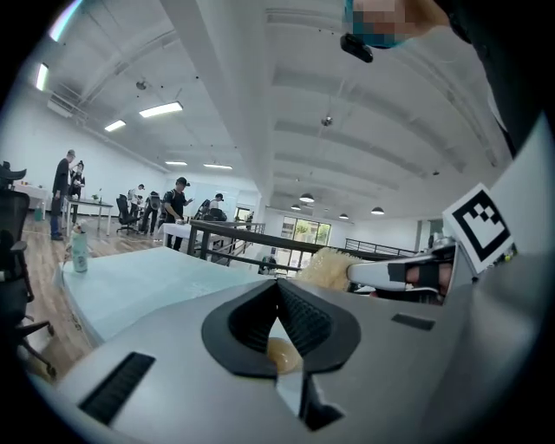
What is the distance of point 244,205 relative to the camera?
204.66 inches

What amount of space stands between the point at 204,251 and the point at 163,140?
5.168 m

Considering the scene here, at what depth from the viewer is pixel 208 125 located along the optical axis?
2.894 metres

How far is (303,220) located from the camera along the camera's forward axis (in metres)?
5.997

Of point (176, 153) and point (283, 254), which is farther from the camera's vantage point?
point (283, 254)

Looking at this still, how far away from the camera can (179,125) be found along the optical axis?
9.122 feet

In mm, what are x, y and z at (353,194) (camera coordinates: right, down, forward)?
(3747, -1080, 5677)

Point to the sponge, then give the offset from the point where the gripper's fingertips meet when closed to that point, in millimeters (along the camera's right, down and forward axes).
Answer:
(328, 264), offset (69, 15, 66)

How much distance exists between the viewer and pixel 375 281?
11.6 cm

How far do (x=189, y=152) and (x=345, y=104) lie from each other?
17.503 ft

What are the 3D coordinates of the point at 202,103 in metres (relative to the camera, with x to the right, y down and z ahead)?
(-1.617, -2.537, 2.134)

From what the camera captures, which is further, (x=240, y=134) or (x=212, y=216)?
(x=212, y=216)

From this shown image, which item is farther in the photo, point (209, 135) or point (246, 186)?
point (246, 186)

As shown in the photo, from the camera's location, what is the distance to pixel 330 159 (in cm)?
393.0

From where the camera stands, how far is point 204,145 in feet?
12.587

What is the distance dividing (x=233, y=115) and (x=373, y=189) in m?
6.084

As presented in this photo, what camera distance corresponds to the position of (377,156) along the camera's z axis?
298.4 cm

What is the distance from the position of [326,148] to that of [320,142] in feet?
1.055
